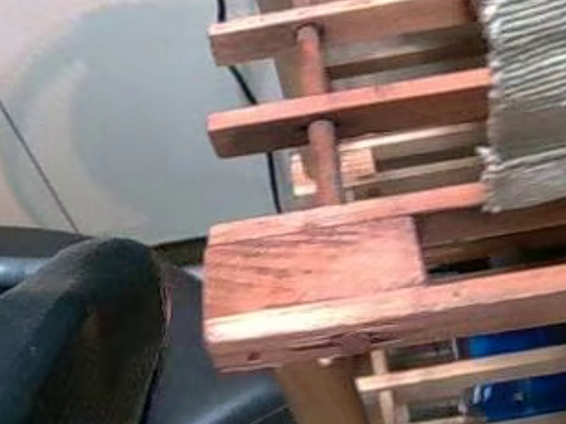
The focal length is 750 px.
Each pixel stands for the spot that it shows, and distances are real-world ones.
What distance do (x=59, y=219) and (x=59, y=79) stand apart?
8.29 inches

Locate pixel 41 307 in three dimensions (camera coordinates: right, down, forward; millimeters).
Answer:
(-23, 9, 75)

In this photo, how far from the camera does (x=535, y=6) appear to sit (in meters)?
0.126

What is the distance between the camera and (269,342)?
18.3 cm

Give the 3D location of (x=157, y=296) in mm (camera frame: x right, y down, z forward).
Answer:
(-17, 11, 102)

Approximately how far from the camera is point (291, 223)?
0.648 feet

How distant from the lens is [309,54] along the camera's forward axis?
0.251 metres

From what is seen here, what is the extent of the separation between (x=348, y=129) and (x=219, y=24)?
0.070m

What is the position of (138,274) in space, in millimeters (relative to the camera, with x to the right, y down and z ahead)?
(-18, 8, 95)

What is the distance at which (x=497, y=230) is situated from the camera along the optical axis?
19.1 cm

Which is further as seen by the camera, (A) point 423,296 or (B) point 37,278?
(A) point 423,296

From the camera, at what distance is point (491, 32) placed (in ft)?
0.424

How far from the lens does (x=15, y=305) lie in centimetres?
7.5

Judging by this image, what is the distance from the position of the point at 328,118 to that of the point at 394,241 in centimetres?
5.7

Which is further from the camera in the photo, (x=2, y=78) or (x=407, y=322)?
(x=2, y=78)

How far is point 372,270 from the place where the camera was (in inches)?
7.22

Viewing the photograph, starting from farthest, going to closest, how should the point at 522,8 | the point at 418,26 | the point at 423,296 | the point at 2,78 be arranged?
the point at 2,78
the point at 418,26
the point at 423,296
the point at 522,8

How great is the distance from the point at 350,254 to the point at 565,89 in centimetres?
7.0

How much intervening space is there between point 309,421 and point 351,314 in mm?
88

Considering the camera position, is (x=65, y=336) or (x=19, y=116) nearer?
(x=65, y=336)

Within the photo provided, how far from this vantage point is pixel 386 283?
181 millimetres

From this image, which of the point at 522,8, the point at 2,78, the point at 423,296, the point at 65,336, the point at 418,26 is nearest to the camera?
the point at 65,336
